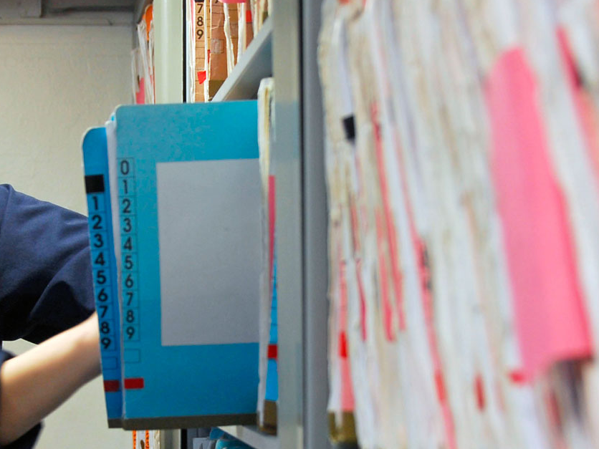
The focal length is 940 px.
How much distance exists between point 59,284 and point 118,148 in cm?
54

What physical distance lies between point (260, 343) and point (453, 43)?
0.42 m

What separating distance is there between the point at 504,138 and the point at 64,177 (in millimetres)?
2428

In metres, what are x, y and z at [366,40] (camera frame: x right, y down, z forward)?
(0.04, -0.12, 0.62)

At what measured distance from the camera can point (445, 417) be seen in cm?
56

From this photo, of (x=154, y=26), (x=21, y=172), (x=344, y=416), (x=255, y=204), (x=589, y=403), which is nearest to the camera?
(x=589, y=403)

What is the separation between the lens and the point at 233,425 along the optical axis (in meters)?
0.96

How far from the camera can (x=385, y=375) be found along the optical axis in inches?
25.1

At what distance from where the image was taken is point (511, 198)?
45cm

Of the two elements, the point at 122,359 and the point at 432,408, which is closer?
the point at 432,408

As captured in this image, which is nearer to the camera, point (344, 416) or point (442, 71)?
point (442, 71)

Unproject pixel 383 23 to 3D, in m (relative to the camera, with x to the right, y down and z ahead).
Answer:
(0.05, -0.13, 0.60)

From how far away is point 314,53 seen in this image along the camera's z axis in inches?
30.0

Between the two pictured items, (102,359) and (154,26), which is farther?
(154,26)

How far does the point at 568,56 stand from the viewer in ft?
1.36

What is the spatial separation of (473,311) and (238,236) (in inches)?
15.2

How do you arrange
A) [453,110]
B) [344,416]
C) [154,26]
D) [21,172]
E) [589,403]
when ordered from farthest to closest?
[21,172]
[154,26]
[344,416]
[453,110]
[589,403]

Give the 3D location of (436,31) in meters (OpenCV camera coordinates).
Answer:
(0.08, -0.11, 0.53)

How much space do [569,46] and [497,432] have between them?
0.67 feet

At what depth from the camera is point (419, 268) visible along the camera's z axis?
573 millimetres

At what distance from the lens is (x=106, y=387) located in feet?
2.75

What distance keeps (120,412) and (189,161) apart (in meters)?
0.24

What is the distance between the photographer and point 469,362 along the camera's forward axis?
1.71 ft
